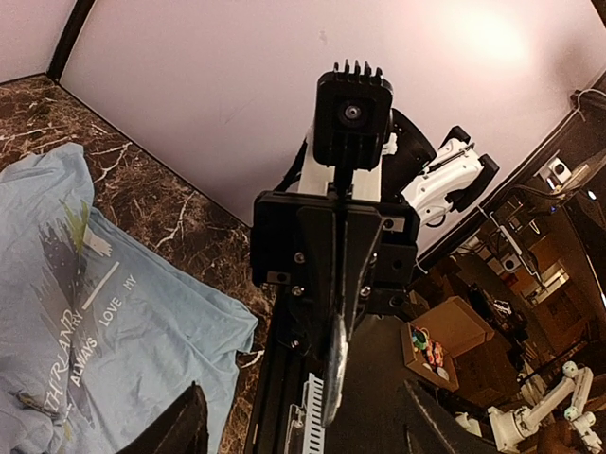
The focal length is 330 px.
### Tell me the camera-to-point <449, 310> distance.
roughly 743 mm

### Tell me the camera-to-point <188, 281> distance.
roughly 445 mm

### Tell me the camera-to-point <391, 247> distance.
roughly 187 mm

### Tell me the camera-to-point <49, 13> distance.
roughly 442 mm

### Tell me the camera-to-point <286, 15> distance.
roughly 524 mm

